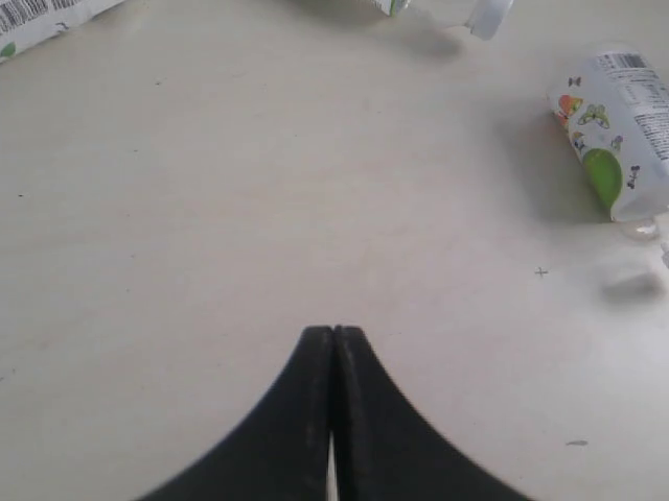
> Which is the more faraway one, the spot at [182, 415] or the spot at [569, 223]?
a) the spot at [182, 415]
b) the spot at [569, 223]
b
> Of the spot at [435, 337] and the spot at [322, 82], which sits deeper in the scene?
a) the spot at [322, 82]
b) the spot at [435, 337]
a
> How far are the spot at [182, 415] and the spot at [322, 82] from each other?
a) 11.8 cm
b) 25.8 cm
b
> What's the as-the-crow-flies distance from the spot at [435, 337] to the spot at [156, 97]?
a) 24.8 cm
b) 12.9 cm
a
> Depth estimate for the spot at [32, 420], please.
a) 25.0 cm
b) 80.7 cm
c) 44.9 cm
a
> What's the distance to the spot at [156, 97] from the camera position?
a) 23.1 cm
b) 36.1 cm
b
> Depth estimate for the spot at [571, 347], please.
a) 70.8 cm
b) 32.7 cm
b
